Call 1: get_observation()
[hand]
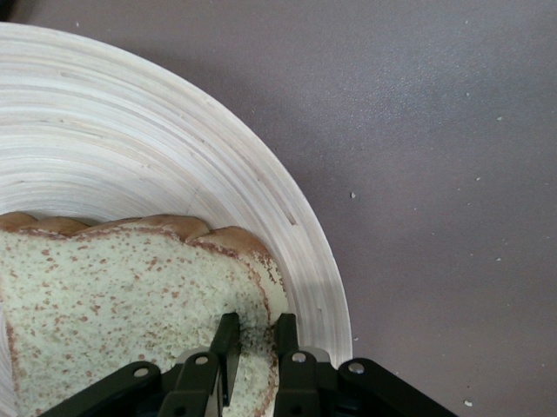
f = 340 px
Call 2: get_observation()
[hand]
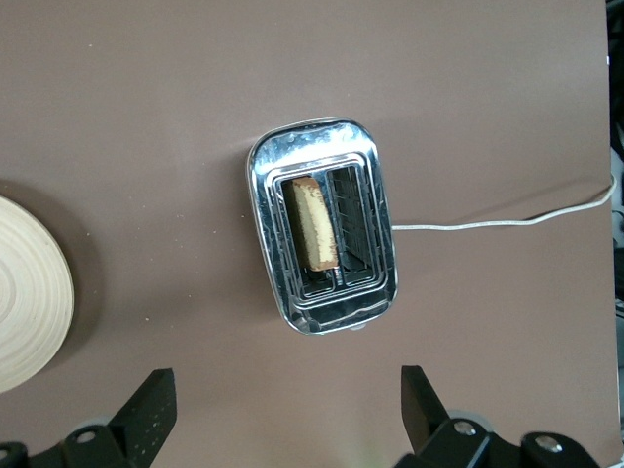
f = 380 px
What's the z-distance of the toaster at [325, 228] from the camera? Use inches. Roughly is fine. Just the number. 16
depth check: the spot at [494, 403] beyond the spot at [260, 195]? Yes
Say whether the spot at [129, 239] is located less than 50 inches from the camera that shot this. Yes
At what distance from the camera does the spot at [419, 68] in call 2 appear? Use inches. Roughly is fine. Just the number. 24
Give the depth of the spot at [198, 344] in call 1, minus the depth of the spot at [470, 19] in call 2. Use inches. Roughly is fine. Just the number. -17
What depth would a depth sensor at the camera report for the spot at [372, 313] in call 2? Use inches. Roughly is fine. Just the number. 18
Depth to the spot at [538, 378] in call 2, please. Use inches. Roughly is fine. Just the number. 30
